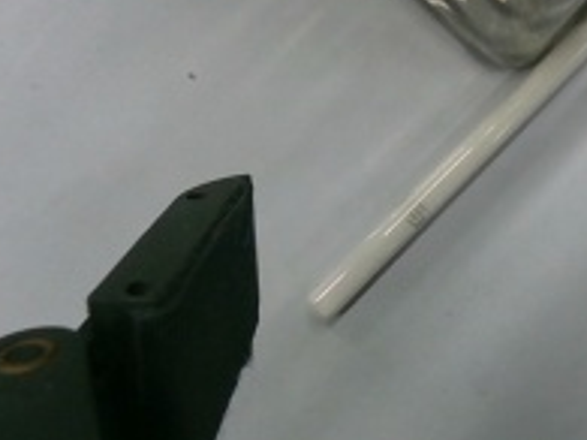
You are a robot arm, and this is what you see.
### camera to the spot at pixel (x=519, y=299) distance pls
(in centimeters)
15.2 cm.

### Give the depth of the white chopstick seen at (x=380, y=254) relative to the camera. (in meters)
0.159 m.

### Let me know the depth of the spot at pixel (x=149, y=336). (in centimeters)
6.9 cm.

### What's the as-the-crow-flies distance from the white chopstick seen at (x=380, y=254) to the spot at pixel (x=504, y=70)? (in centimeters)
5.4 cm.

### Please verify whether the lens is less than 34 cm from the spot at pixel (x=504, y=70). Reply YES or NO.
YES.

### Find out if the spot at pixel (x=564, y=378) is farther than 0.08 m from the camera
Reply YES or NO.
YES.

